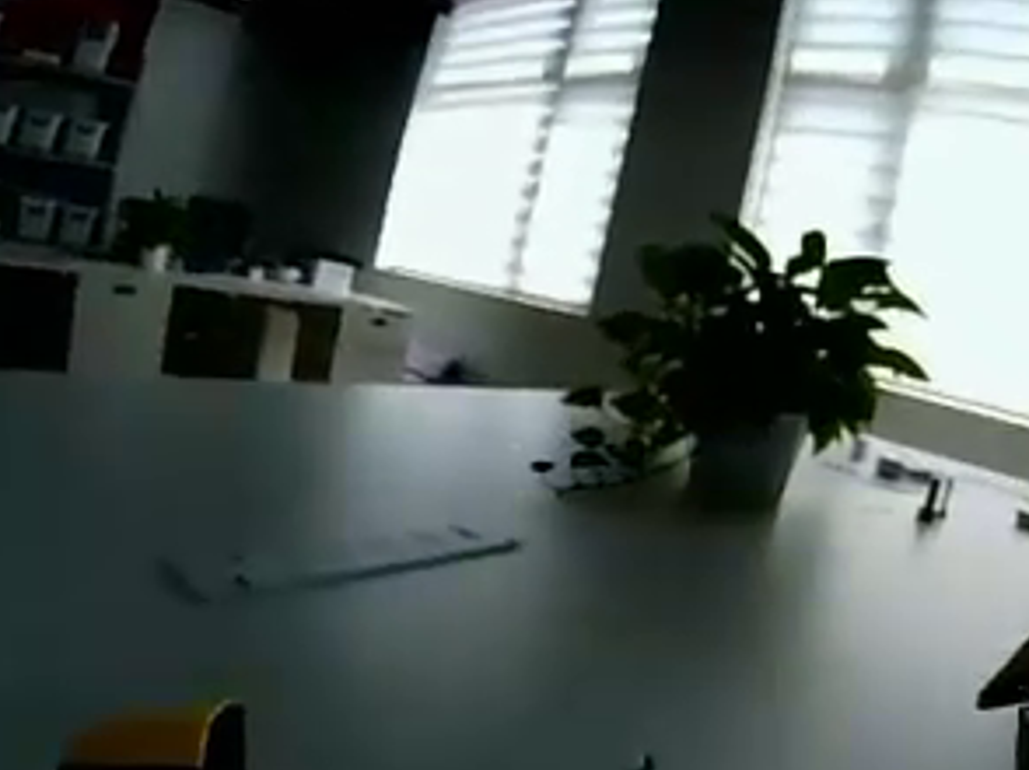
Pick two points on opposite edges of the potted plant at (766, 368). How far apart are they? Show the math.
Actual size: about 38.2 cm
Endpoints: (600, 327), (875, 396)
Apparent size = sqrt((875 - 600)^2 + (396 - 327)^2) = 284 px
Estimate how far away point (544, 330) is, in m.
3.431
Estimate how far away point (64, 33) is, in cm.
363.4
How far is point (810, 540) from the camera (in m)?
0.808
